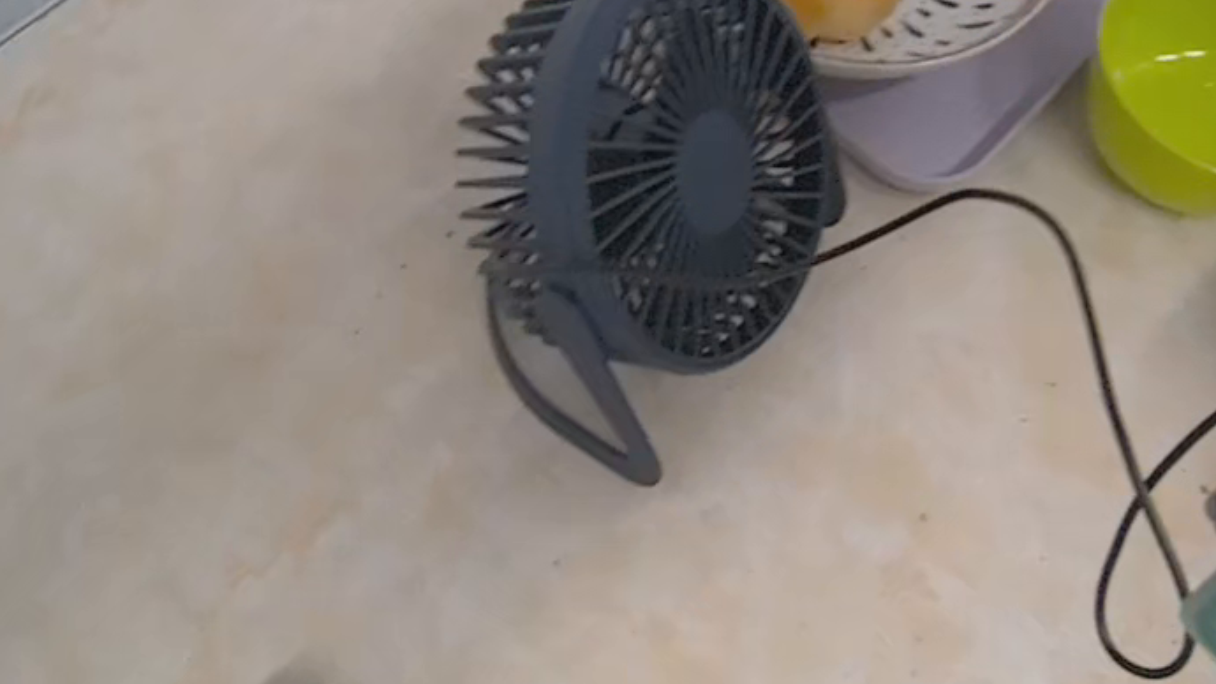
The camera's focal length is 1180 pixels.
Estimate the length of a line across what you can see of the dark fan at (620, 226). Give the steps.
Actual span ~ 13.5 cm
Edge pixels: (482, 258), (838, 178)
Apparent span = sqrt((838 - 482)**2 + (258 - 178)**2) = 365 px
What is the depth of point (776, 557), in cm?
43.0
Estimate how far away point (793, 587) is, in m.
0.427
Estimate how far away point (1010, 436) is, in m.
0.456
